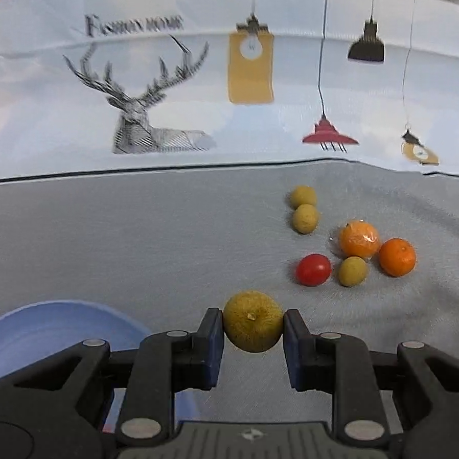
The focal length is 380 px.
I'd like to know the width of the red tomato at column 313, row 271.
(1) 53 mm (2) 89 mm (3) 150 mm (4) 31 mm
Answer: 4
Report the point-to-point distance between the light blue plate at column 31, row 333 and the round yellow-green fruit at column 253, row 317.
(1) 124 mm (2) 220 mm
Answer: 2
